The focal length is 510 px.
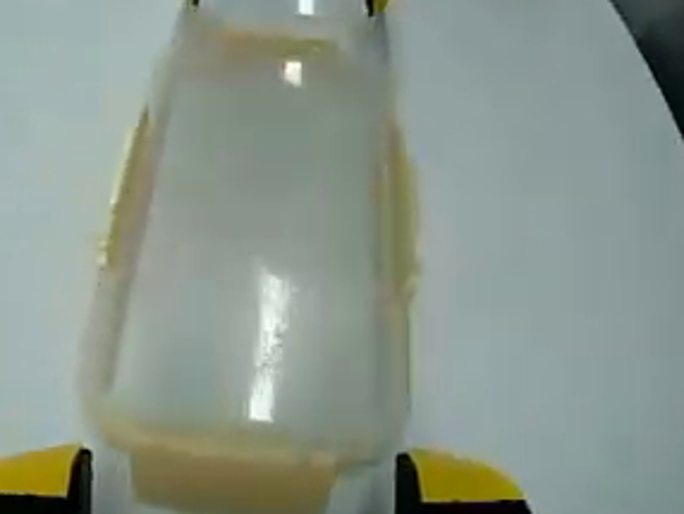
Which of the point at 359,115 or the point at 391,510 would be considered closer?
the point at 391,510

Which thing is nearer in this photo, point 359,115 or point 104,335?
point 104,335

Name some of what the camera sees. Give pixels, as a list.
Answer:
- clear plastic container (254, 252)

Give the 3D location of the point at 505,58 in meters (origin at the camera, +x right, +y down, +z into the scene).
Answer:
(0.097, -0.108, 0.261)

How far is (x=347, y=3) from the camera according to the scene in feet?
0.865

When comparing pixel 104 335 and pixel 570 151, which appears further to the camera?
pixel 570 151

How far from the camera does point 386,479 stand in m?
0.159

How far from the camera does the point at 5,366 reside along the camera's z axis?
153 mm

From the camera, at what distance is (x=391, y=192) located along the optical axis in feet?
0.682

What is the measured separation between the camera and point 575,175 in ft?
0.751

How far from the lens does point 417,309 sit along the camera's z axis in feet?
0.615

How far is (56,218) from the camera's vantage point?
0.182m

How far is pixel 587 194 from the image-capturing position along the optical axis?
0.736ft

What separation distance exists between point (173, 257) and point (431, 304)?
9.9 centimetres

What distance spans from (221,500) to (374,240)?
0.363ft

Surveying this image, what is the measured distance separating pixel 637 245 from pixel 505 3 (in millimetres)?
175

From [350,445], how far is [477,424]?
0.047 metres

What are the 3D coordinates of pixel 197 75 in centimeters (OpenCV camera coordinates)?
(-6.7, -8.7, 22.3)
